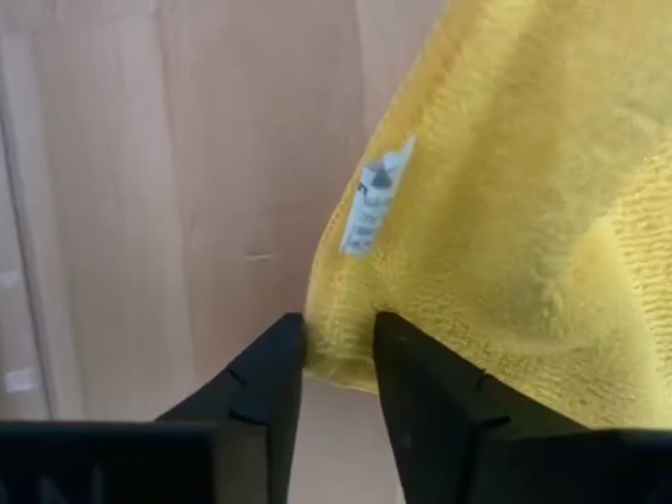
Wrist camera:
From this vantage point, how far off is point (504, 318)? 96 mm
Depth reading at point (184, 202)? 102 mm
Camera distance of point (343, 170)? 101 mm
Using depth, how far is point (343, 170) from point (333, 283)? 25 mm
